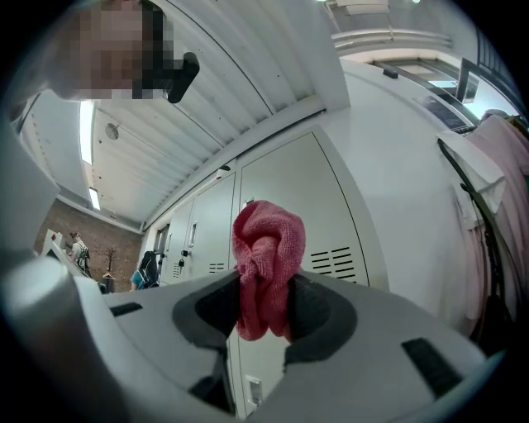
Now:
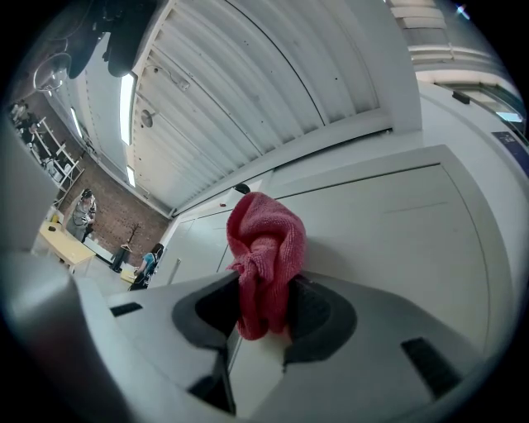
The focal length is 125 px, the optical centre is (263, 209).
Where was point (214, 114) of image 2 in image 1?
[175, 117]
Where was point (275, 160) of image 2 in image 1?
[236, 150]
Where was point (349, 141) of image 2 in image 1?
[293, 124]
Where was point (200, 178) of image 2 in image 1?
[166, 181]
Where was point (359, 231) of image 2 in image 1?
[283, 160]
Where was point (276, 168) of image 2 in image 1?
[238, 156]
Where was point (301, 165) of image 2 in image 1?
[258, 150]
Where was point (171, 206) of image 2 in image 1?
[139, 220]
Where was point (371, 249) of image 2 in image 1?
[286, 163]
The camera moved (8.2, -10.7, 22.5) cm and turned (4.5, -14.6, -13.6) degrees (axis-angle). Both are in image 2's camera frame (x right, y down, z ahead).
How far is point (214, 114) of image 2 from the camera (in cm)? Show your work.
In image 1: (175, 117)
Lens distortion: too large to triangulate
Depth by eye ≈ 104.7 cm
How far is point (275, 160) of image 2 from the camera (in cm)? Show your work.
In image 1: (236, 150)
Lens distortion: small
Without the rotation = (236, 150) rotated by (-4.5, 14.6, 13.6) degrees = (281, 161)
Parallax in x = 281 - 275 = 6 px, too small to triangulate
Depth by eye ≈ 115.9 cm
